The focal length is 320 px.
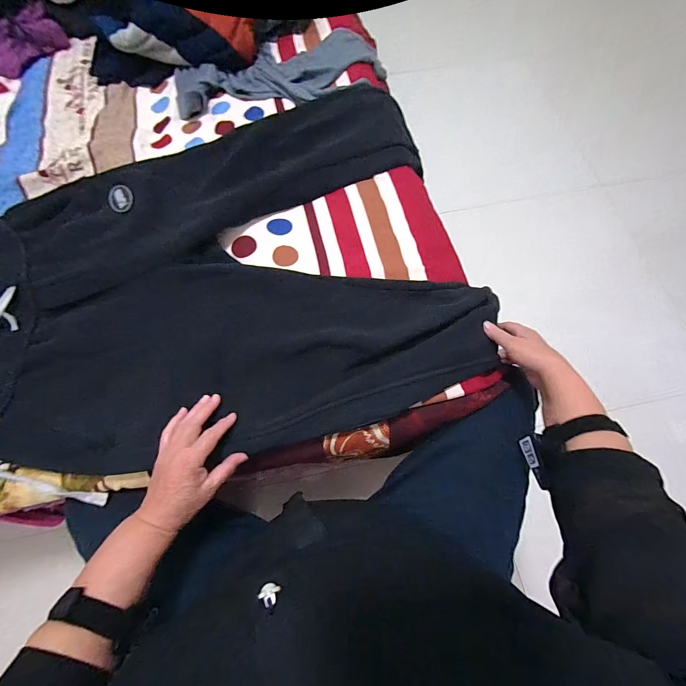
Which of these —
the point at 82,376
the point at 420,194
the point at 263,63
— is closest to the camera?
the point at 82,376

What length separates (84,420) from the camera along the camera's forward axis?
1.436 ft

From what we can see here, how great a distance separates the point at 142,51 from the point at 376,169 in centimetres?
56.0

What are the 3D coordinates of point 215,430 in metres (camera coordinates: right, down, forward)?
(-0.163, 0.111, 0.409)

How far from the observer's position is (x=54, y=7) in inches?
28.88

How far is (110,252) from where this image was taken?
508 millimetres

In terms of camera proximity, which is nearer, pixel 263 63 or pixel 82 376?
pixel 82 376

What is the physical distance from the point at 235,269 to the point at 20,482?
0.412 m

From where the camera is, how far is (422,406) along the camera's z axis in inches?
17.87

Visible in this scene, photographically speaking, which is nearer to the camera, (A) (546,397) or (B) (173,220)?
(A) (546,397)

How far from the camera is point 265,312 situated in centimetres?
48.5

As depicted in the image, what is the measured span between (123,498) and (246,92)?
782mm

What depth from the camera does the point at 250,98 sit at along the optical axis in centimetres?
66.0

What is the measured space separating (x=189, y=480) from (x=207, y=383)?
0.130 metres

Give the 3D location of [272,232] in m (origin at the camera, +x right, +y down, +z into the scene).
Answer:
(-0.119, -0.186, 0.537)

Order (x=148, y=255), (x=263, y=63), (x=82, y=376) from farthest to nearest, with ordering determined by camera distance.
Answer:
(x=263, y=63), (x=148, y=255), (x=82, y=376)

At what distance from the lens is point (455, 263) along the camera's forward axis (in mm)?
541

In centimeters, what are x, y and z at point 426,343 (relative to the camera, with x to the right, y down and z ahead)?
(11.7, 0.1, 44.6)

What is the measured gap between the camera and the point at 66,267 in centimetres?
50.3

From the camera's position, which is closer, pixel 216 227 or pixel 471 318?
pixel 471 318

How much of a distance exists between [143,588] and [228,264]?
0.419 m

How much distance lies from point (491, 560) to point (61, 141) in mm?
1033

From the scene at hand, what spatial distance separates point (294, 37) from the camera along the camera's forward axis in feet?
2.314
